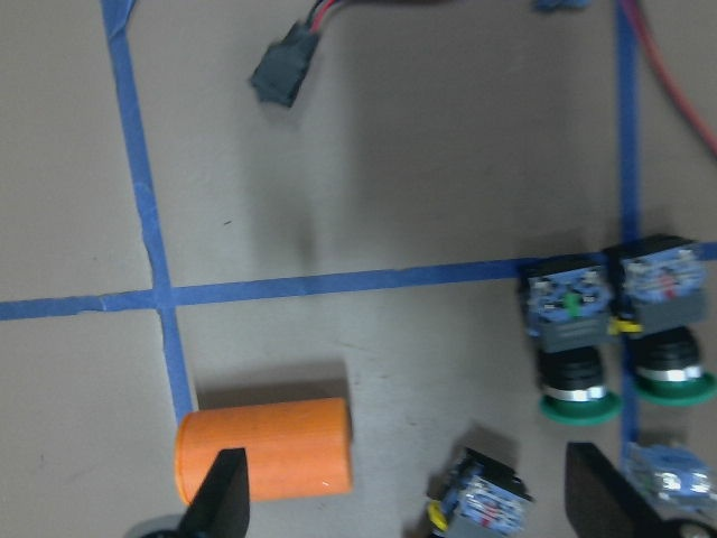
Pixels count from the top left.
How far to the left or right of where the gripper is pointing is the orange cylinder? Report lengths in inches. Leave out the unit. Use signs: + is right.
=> -1.7
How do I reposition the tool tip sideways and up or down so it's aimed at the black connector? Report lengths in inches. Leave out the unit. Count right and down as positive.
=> -2.0, -5.3
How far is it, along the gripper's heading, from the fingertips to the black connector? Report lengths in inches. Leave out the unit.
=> 3.5
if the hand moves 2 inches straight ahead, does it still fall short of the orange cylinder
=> yes
